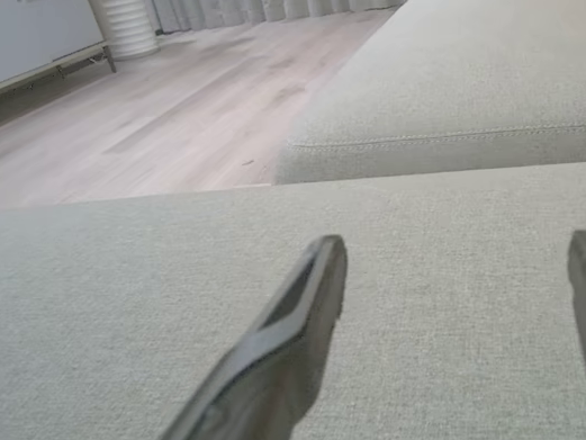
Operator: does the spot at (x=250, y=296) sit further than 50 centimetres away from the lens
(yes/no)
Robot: No.
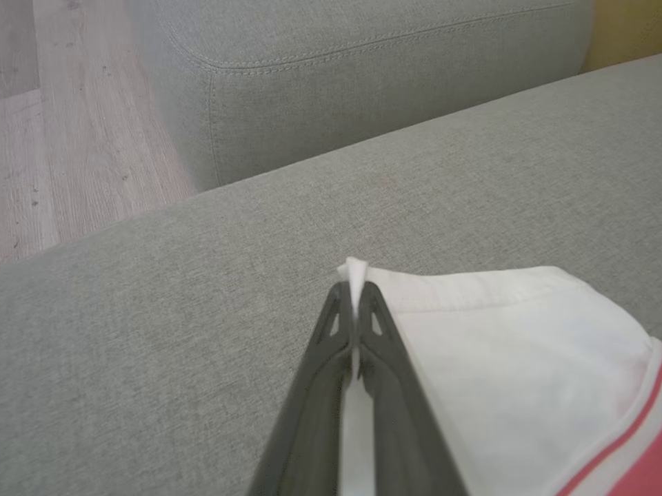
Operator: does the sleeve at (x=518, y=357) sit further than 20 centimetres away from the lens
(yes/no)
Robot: No.
